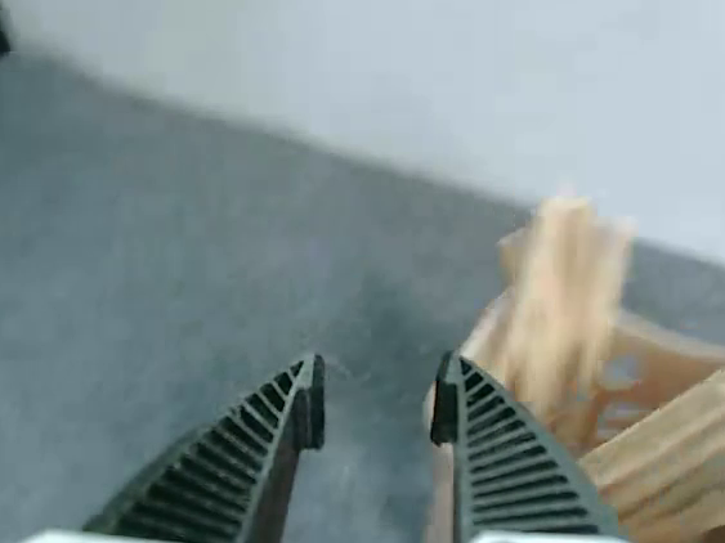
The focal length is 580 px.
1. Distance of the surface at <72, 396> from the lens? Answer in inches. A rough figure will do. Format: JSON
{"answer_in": 13}
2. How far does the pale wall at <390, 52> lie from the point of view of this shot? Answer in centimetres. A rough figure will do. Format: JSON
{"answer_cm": 44}
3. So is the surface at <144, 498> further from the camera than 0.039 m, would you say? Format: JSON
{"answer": true}
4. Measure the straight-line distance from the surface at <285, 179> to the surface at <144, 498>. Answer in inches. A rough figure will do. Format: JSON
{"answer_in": 17}
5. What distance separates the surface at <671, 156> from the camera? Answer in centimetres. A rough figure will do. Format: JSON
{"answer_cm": 39}
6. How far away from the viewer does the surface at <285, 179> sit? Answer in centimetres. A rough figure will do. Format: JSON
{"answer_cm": 50}
